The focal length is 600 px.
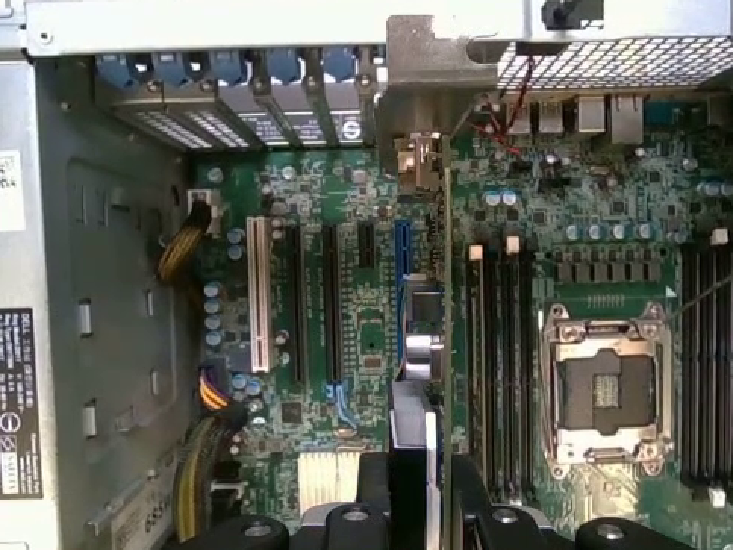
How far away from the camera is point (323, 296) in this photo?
0.34 m

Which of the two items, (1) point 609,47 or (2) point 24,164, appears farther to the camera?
(1) point 609,47

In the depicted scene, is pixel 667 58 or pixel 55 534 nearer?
pixel 55 534

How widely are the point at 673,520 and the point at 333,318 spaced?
23.1 cm

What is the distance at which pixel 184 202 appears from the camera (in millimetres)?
331

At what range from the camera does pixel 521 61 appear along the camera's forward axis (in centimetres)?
24.0

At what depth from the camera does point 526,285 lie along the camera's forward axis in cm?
33.6

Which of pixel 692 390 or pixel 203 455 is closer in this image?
pixel 203 455

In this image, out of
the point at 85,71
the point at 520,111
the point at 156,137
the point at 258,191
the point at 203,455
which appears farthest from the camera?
the point at 258,191

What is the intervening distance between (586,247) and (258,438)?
0.22 m

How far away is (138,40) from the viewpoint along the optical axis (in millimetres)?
188

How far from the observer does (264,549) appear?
10.1cm

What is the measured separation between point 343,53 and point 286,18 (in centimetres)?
2.8

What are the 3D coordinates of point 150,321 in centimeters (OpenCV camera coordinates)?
(-10.3, 2.2, 28.5)

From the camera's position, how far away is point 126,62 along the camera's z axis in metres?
0.21

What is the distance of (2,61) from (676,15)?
0.703 ft

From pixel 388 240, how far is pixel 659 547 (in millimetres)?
251

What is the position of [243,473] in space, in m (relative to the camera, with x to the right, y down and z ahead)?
(-0.071, 0.115, 0.345)

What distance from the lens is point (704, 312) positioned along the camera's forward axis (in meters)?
0.34

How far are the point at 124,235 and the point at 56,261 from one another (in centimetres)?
5.6

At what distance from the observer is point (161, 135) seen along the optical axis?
0.29 meters

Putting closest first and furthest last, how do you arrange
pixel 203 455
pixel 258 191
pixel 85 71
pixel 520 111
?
pixel 85 71
pixel 203 455
pixel 520 111
pixel 258 191

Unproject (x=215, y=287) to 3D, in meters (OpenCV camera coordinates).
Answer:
(-0.083, 0.007, 0.333)
